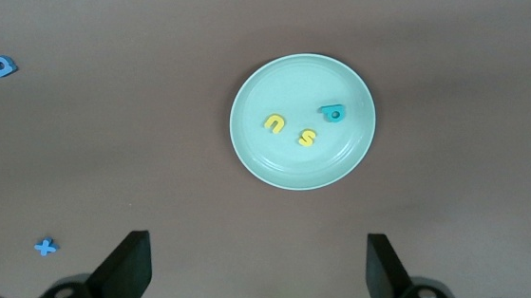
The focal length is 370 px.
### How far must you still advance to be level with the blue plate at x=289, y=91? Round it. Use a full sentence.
Along the gripper's pointing direction, the blue plate lies ahead of the fingertips by 0.35 m.

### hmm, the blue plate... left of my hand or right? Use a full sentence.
Measured against the claw, the blue plate lies right.

